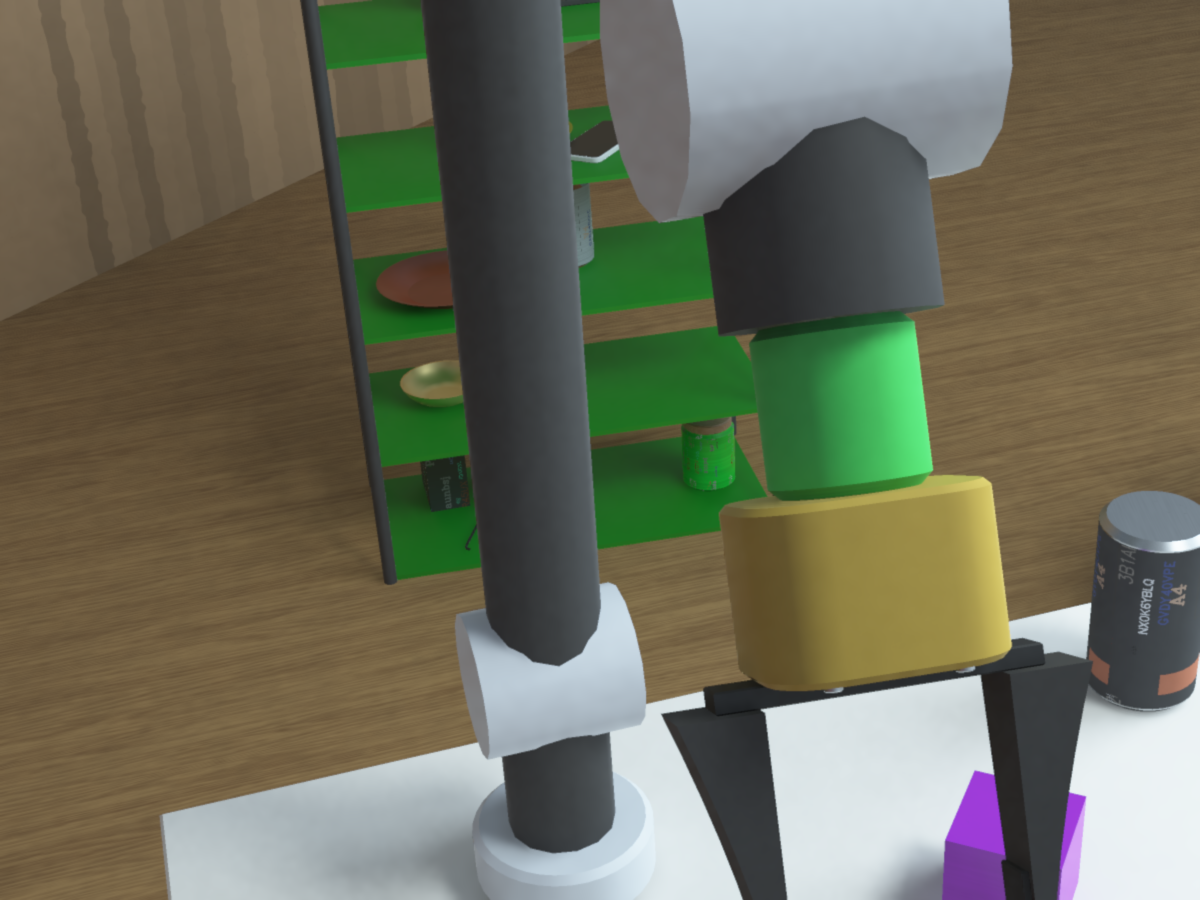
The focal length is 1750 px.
* **further back: the can @ <1146, 601> or the point at <1001, 277>:** The point at <1001, 277>
* **further back: the point at <944, 244> or the point at <559, 845>:** The point at <944, 244>
* **further back: the point at <265, 510> or the point at <948, 802>:** The point at <265, 510>
* **further back: the point at <650, 317> or the point at <604, 859>:** The point at <650, 317>
* **the point at <944, 244> / the can @ <1146, 601> distance:** 258 centimeters
* **line length the point at <559, 845> to the point at <265, 510>:** 189 centimeters
